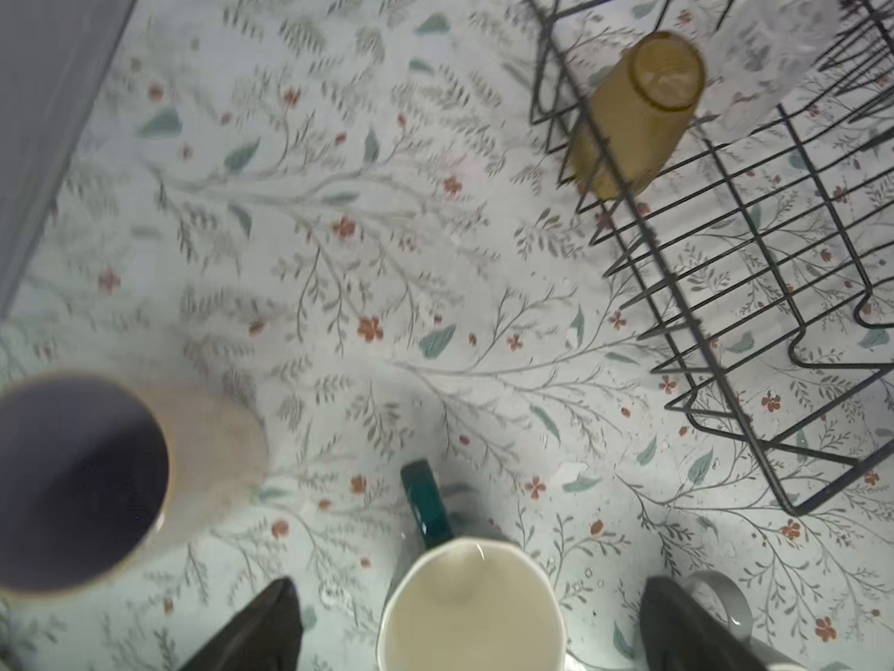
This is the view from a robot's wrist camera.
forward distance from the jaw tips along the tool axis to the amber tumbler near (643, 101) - 21.4 cm
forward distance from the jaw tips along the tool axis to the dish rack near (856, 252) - 30.4 cm
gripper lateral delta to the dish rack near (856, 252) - right 33.1 cm
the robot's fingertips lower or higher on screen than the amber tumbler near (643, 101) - lower
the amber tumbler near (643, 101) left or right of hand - right
